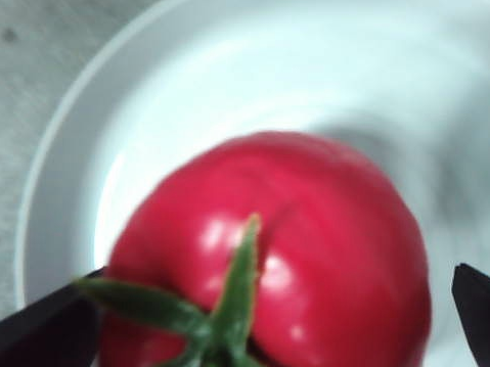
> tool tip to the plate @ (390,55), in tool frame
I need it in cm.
right 3.2, up 5.3, forward 4.3
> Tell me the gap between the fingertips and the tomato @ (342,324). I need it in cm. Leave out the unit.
4.4
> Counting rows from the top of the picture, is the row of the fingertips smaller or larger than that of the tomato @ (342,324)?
smaller
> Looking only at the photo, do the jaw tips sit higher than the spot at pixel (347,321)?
yes
